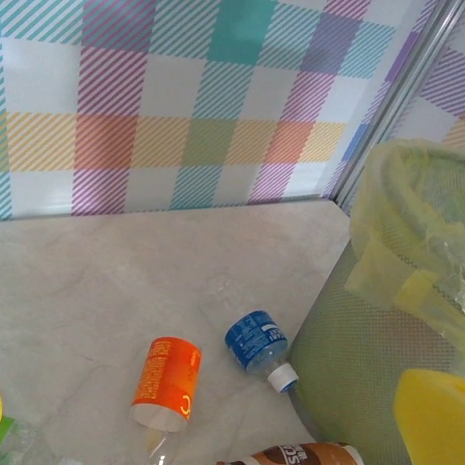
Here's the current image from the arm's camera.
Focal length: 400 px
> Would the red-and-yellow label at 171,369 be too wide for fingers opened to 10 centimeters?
No
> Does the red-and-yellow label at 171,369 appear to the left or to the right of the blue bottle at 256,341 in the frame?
Left
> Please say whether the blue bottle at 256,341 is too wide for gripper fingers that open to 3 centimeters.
Yes
